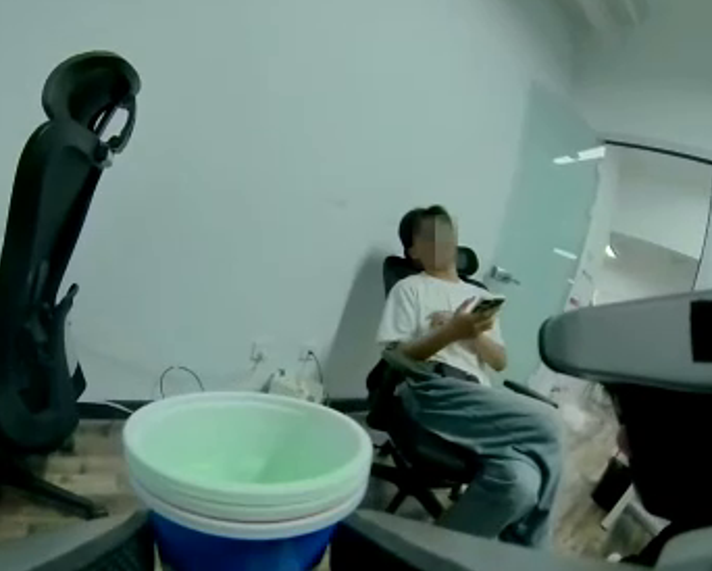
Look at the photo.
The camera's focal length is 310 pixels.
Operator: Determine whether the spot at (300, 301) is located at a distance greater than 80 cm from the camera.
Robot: Yes
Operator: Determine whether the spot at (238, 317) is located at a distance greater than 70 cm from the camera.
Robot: Yes
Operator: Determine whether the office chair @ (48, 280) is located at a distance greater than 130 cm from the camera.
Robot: No
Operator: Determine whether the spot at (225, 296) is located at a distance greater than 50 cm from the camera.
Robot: Yes
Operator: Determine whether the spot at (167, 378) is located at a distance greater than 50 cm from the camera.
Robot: Yes
